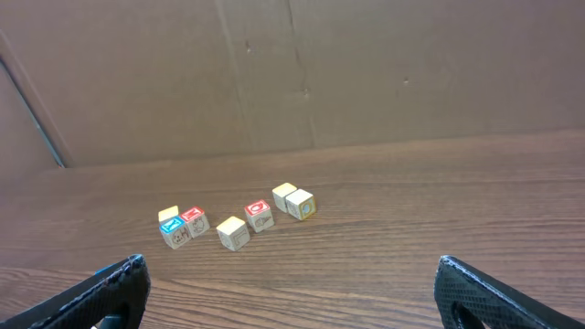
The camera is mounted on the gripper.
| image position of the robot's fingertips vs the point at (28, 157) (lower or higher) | Lower |
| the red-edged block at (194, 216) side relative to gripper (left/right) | Left |
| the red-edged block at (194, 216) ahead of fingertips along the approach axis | 11.7 in |
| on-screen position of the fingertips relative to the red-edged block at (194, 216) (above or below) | Below |
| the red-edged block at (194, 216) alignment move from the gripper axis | Left 5.7 in / down 7.2 in |
